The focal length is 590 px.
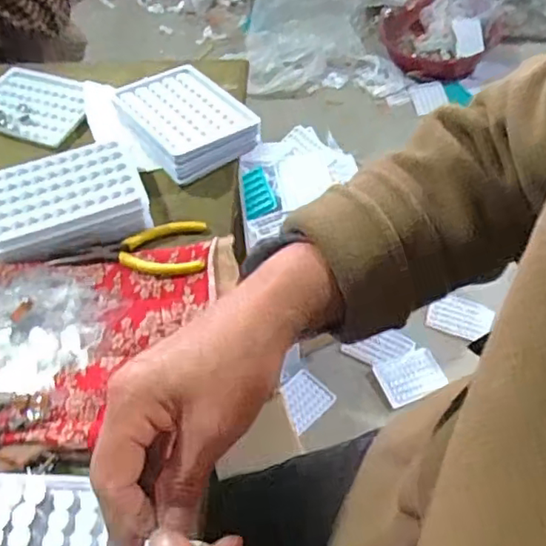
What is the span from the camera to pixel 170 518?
27.4 cm

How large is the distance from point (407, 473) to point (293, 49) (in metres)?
1.712

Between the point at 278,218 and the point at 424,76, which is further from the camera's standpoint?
the point at 424,76

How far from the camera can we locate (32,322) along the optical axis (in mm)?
426

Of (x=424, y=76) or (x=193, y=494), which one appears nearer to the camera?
(x=193, y=494)

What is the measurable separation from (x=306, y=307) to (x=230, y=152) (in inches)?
11.07

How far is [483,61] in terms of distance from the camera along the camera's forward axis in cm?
175.6

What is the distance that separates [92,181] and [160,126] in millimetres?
91

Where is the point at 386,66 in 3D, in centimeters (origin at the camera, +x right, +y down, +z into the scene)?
(34.7, -63.4, 180.3)

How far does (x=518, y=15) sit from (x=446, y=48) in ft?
0.767

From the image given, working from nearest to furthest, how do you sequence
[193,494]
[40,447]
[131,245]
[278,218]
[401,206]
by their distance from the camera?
[193,494] → [401,206] → [40,447] → [131,245] → [278,218]

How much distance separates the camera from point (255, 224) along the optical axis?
99.0 cm

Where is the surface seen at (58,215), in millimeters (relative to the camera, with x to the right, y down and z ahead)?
(-175, -47, 475)

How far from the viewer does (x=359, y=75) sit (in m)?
1.818

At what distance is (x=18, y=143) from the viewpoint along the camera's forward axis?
0.578 meters

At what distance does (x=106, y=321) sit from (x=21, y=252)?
9.6 cm

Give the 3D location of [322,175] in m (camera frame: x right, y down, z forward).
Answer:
(0.090, -0.176, 1.067)

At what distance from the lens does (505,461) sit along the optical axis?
202mm

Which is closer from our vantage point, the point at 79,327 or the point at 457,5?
the point at 79,327

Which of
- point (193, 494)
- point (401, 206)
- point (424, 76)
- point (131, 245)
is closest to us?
point (193, 494)

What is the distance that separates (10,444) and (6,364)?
60mm

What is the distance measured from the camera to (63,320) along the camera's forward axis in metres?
0.432

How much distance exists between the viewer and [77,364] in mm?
413
